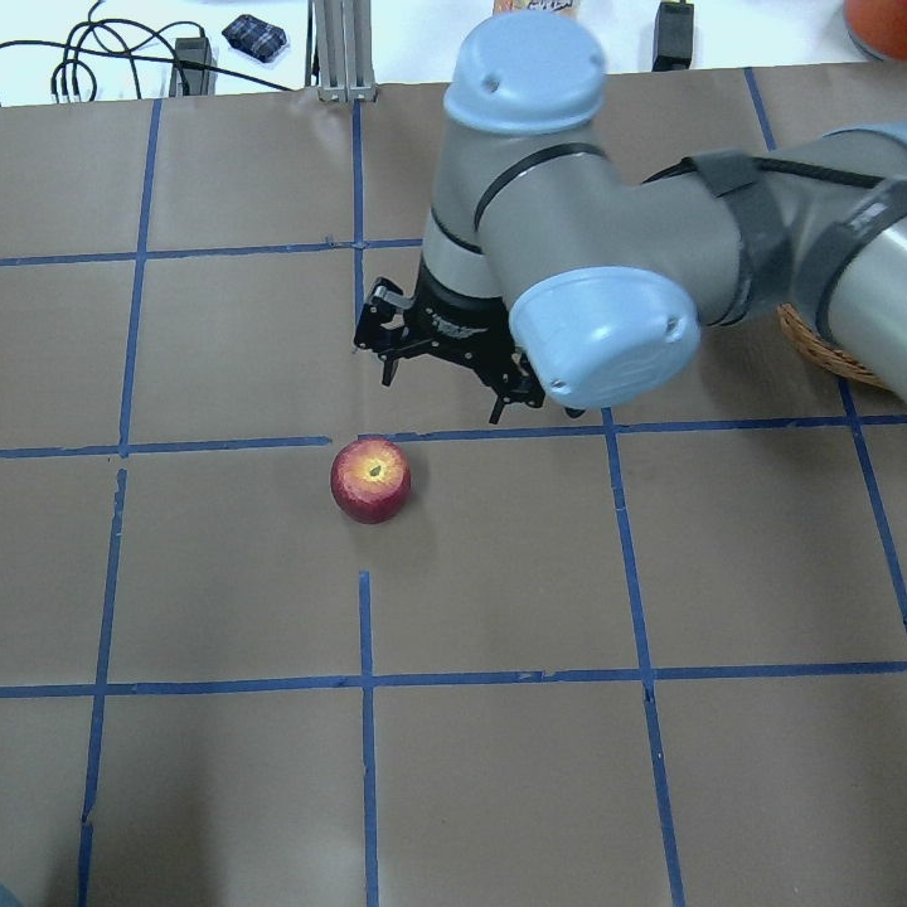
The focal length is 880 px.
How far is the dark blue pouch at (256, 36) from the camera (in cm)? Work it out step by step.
Actual size ~ 8.8 cm
Edge pixels: (230, 21), (282, 52)
Size in pixels = sqrt((282 - 230)**2 + (52 - 21)**2) = 61 px
Distance from the camera = focal length * actual size / size in pixels = 880 * 8.8 / 61 = 127.0 cm
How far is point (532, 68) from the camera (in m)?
0.428
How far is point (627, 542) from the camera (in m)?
0.827
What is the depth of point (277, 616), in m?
0.816
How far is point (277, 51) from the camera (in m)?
1.212
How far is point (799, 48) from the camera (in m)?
1.166
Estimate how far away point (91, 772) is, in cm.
76.5
